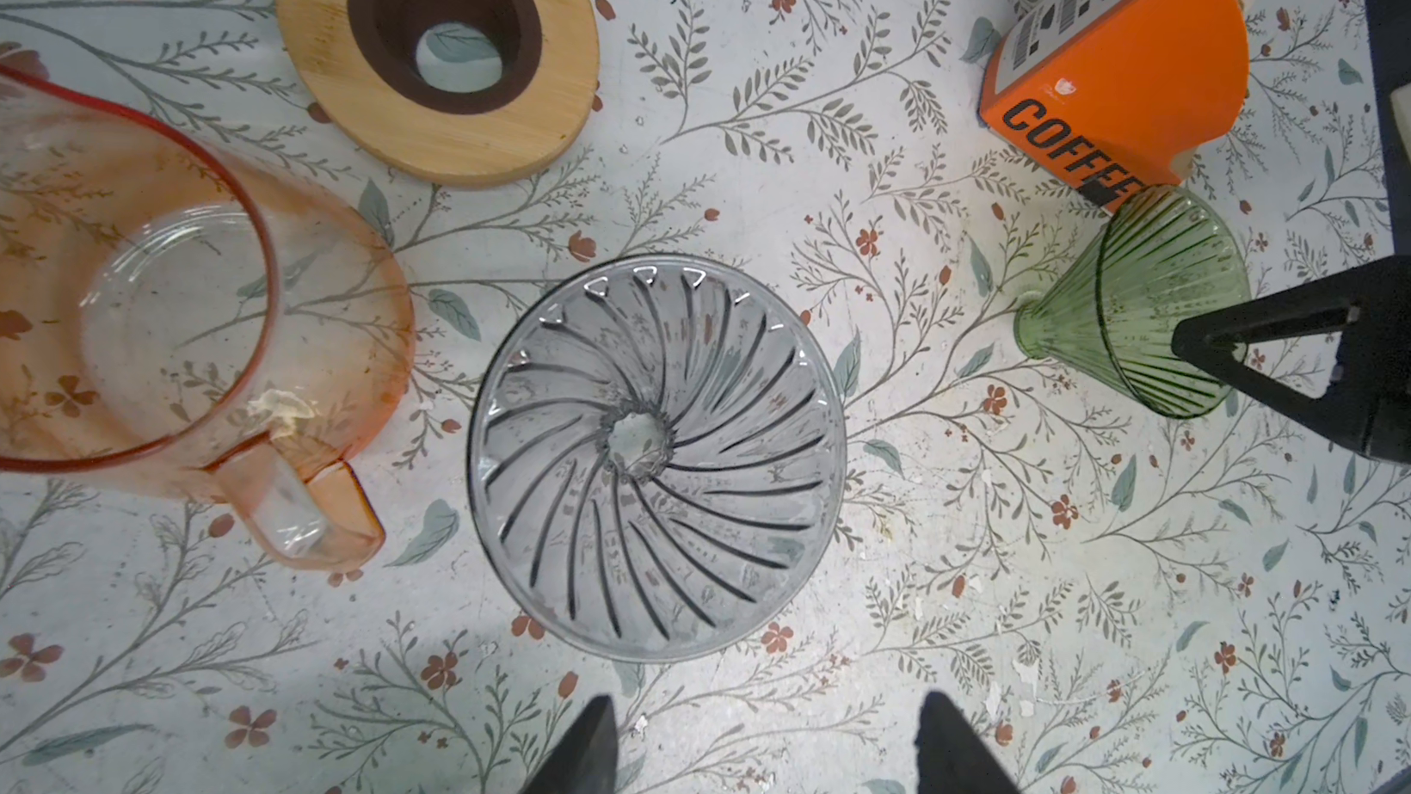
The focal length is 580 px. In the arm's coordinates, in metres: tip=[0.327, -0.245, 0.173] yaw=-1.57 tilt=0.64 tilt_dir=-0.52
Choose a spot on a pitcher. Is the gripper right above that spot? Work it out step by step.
Pitcher: at (117, 283)
Spot straight below the gripper: (658, 600)
Offset right in the image ~ -0.165 m
Offset up in the image ~ 0.094 m
Image right, in the arm's axes = (cos(yaw), sin(yaw)) = (cos(-1.57), sin(-1.57)) = (0.001, -1.000)
Image up, in the arm's axes = (-sin(yaw), cos(yaw)) = (1.000, 0.001)
Move = offset right * image right + offset up * image up = -0.165 * (0.001, -1.000) + 0.094 * (1.000, 0.001) = (0.094, 0.165) m
Goal = tip + move = (0.327, -0.245) + (0.094, 0.165) = (0.421, -0.080) m
Distance to move = sqrt(0.094**2 + 0.165**2) = 0.190 m
Lined up (within 0.02 m)? 0.190 >= 0.02, so no
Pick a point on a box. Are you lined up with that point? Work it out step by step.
Box: at (1119, 59)
Spot straight below the gripper: (658, 600)
Offset right in the image ~ 0.201 m
Offset up in the image ~ 0.203 m
Image right, in the arm's axes = (cos(yaw), sin(yaw)) = (cos(-1.57), sin(-1.57)) = (0.001, -1.000)
Image up, in the arm's axes = (-sin(yaw), cos(yaw)) = (1.000, 0.001)
Move = offset right * image right + offset up * image up = 0.201 * (0.001, -1.000) + 0.203 * (1.000, 0.001) = (0.203, -0.201) m
Goal = tip + move = (0.327, -0.245) + (0.203, -0.201) = (0.530, -0.446) m
Distance to move = sqrt(0.203**2 + (-0.201)**2) = 0.286 m
Lined up (within 0.02 m)? 0.286 >= 0.02, so no
